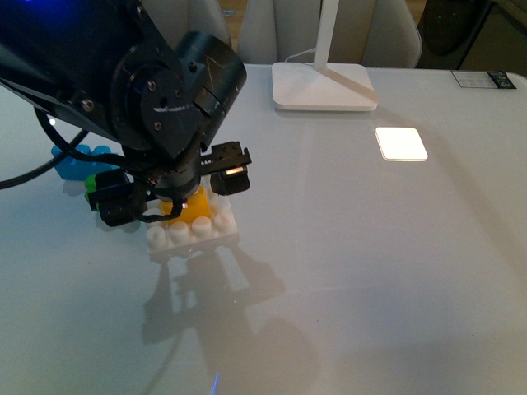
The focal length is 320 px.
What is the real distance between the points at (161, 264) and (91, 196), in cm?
16.5
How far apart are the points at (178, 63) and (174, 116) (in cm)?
5.2
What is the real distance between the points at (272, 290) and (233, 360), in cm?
10.2
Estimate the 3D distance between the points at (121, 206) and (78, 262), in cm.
29.0
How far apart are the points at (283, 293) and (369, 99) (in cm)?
44.7
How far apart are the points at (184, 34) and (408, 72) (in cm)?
79.5
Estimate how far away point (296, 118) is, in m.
0.674
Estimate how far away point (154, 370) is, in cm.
37.1
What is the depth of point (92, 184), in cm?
32.2
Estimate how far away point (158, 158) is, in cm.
22.4
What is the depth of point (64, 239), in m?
0.484
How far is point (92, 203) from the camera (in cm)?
32.1
